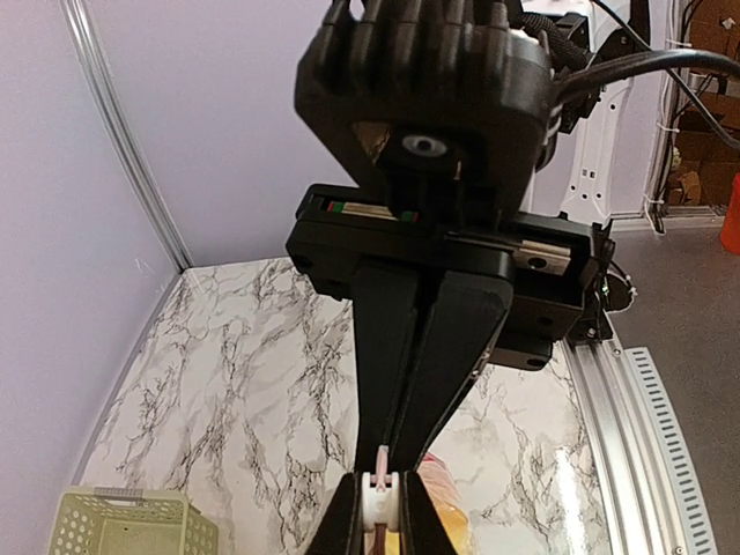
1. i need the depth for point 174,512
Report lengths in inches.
About 13.7 inches
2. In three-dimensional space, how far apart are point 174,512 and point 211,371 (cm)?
About 24.8 centimeters
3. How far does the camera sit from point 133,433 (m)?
About 0.485 meters
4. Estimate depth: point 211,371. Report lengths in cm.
About 56.1 centimeters
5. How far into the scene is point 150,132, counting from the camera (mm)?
About 630 millimeters
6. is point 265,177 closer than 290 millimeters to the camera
No
